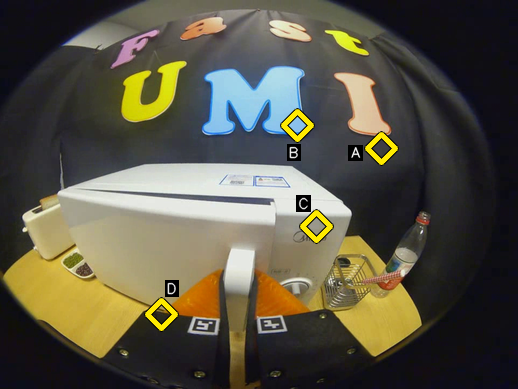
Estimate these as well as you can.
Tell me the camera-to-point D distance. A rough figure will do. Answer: 6 centimetres from the camera.
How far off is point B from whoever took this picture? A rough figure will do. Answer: It's about 48 centimetres away.
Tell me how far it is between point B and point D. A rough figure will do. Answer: roughly 55 centimetres
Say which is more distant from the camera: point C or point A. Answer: I'd go with point A.
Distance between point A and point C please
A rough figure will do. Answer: Looks like 50 centimetres.
